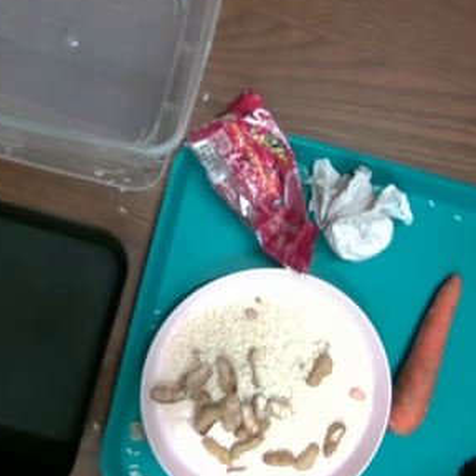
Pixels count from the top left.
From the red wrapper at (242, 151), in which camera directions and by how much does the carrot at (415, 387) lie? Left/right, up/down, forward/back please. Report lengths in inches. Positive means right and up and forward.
[5.1, -6.8, 0.5]
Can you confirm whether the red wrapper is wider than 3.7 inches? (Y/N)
N
